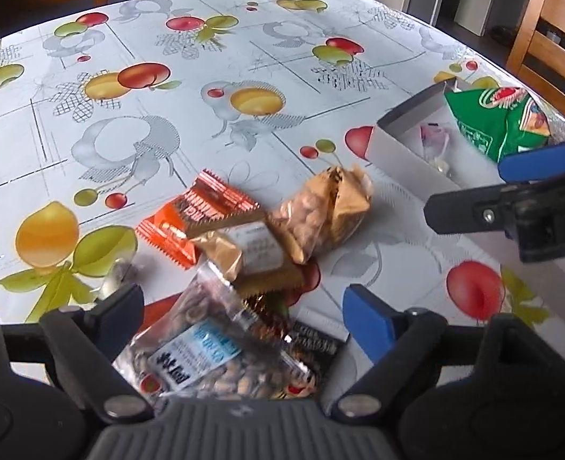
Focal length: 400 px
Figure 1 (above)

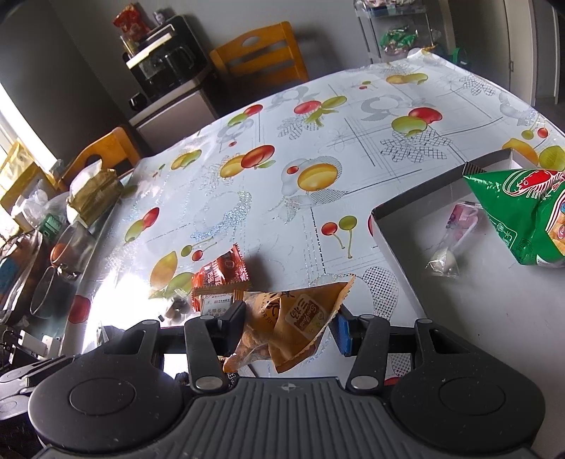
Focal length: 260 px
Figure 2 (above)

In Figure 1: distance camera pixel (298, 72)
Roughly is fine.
about 17in
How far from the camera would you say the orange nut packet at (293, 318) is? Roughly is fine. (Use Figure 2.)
about 5in
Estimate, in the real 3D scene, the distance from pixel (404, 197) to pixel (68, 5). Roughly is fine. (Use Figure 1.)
about 51in
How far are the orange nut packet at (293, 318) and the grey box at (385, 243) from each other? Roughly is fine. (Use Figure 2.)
about 4in
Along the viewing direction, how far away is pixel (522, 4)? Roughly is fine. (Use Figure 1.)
about 113in
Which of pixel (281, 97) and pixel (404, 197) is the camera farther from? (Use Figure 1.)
pixel (281, 97)
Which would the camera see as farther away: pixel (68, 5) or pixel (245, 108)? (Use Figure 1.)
pixel (68, 5)
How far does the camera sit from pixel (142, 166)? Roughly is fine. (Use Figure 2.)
about 24in
